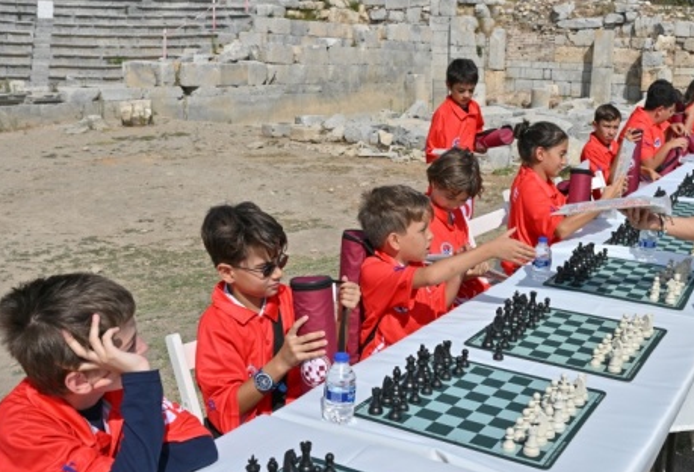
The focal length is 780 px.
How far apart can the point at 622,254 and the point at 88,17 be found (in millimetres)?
20758

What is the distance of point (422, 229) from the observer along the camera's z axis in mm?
3344

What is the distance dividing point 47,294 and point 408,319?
1.97 metres

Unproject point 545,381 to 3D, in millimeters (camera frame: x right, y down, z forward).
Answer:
(723, 532, 2806)

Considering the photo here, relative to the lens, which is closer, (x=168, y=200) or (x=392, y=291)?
(x=392, y=291)

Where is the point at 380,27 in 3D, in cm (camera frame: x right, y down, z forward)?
(96, -584, 2240)

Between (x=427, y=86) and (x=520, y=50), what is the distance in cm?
415

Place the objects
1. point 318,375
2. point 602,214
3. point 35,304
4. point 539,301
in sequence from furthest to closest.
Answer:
1. point 602,214
2. point 539,301
3. point 318,375
4. point 35,304

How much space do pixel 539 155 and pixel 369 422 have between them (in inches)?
104

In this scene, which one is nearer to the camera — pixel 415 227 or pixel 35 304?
pixel 35 304

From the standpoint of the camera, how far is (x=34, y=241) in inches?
341

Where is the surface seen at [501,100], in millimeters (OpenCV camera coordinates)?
(4626, -4031, 23521)

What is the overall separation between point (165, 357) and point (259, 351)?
8.83 ft

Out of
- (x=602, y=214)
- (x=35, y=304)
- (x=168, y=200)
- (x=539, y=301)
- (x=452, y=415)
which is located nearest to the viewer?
(x=35, y=304)

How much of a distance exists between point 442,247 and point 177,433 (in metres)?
2.17

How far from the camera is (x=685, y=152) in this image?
8041 mm

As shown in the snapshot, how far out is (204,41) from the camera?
2108 cm

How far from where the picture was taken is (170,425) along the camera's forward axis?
2.34 meters

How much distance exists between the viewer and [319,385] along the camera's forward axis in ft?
9.83

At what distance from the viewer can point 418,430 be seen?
2.46 m

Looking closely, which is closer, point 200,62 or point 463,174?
point 463,174

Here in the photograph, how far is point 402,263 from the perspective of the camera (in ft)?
11.5

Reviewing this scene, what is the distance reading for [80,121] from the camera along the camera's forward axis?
1597 cm
